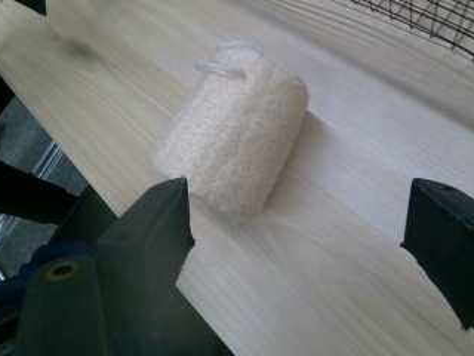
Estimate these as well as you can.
Question: Guess how far the loofah sponge is from the lens.
A: 7 cm B: 32 cm C: 15 cm D: 68 cm
Answer: C

Question: What's the minimum gripper opening that fits around the loofah sponge?
A: 46 cm B: 6 cm C: 11 cm D: 23 cm
Answer: B

